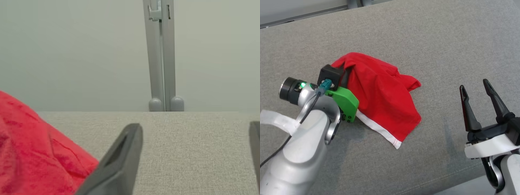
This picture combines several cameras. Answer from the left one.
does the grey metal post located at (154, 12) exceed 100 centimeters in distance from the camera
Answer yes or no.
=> no
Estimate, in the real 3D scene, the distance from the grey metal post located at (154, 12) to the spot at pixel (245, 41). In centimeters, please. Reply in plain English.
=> The actual distance between the grey metal post located at (154, 12) and the spot at pixel (245, 41) is close to 23.7 centimeters.
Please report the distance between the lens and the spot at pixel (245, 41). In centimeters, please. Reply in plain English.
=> Measured from the camera, the spot at pixel (245, 41) is 64.2 centimeters away.
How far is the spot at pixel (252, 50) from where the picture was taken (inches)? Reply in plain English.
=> The range from the camera to the spot at pixel (252, 50) is 25.5 inches.
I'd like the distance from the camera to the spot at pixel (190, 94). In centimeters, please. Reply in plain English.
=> From the lens, the spot at pixel (190, 94) is about 73.6 centimeters away.
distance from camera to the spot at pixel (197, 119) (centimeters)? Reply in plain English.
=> From the lens, the spot at pixel (197, 119) is about 41.8 centimeters away.
